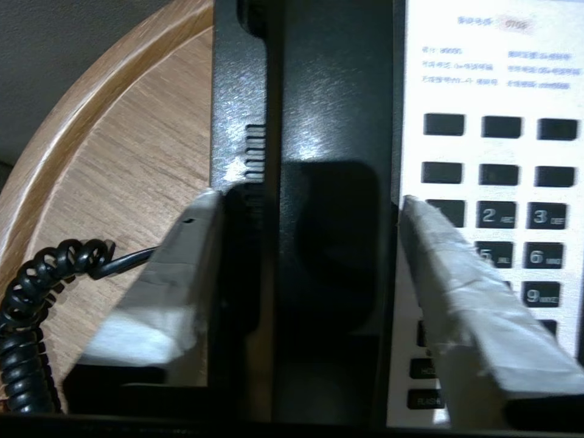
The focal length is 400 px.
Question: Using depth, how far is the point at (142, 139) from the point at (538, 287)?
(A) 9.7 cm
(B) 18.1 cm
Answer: B

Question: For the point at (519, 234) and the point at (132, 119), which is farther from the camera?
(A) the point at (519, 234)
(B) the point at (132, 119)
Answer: B

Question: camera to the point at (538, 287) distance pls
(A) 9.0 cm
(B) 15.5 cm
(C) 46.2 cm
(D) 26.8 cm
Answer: B

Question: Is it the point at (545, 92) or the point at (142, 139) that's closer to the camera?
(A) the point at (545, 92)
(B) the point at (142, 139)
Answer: A

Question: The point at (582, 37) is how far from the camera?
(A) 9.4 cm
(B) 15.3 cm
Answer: B

